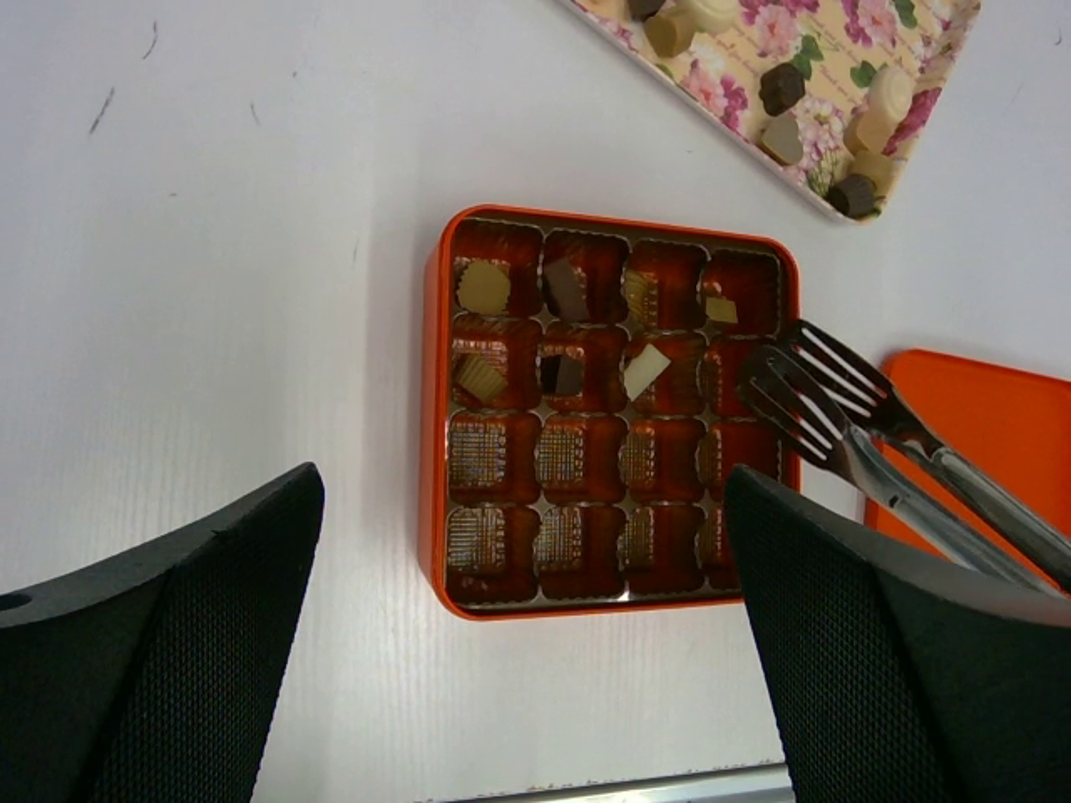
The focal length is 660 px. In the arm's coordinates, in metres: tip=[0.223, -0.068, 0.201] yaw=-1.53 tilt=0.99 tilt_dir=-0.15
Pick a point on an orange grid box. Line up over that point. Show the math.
Orange grid box: at (439, 417)
Spot straight below the gripper: (435, 474)
Offset right in the image ~ 0.001 m
Offset up in the image ~ 0.025 m
Image right, in the arm's axes = (cos(yaw), sin(yaw)) = (cos(-1.53), sin(-1.53)) = (0.041, -0.999)
Image up, in the arm's axes = (-sin(yaw), cos(yaw)) = (0.999, 0.041)
Move = offset right * image right + offset up * image up = 0.001 * (0.041, -0.999) + 0.025 * (0.999, 0.041) = (0.025, 0.000) m
Goal = tip + move = (0.223, -0.068) + (0.025, 0.000) = (0.248, -0.068) m
Distance to move = sqrt(0.025**2 + 0.000**2) = 0.025 m
Already lined up (within 0.02 m)? 0.025 >= 0.02, so no
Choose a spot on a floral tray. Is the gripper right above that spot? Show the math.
Floral tray: at (737, 84)
Spot straight below the gripper: (435, 474)
Offset right in the image ~ 0.183 m
Offset up in the image ~ 0.230 m
Image right, in the arm's axes = (cos(yaw), sin(yaw)) = (cos(-1.53), sin(-1.53)) = (0.041, -0.999)
Image up, in the arm's axes = (-sin(yaw), cos(yaw)) = (0.999, 0.041)
Move = offset right * image right + offset up * image up = 0.183 * (0.041, -0.999) + 0.230 * (0.999, 0.041) = (0.237, -0.173) m
Goal = tip + move = (0.223, -0.068) + (0.237, -0.173) = (0.460, -0.241) m
Distance to move = sqrt(0.237**2 + (-0.173)**2) = 0.293 m
Lined up (within 0.02 m)? 0.293 >= 0.02, so no
